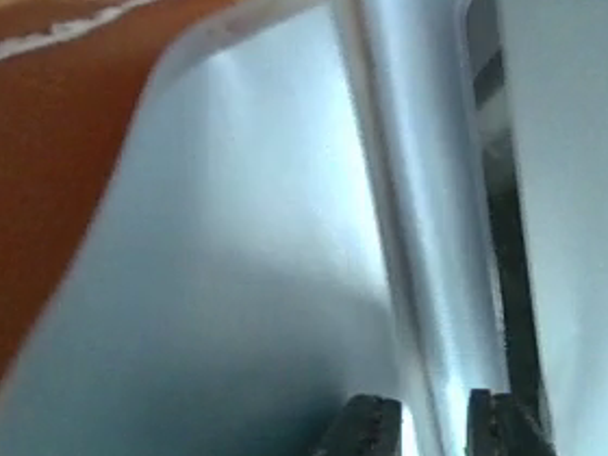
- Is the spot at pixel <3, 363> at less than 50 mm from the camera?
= no
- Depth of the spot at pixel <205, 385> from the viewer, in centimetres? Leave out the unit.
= 9.3
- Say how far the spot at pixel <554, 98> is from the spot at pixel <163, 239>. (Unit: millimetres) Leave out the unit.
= 48
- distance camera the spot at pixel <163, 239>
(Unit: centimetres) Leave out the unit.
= 8.6
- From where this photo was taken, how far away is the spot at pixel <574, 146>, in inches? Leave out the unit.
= 4.0
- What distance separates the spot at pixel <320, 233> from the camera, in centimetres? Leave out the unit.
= 9.2
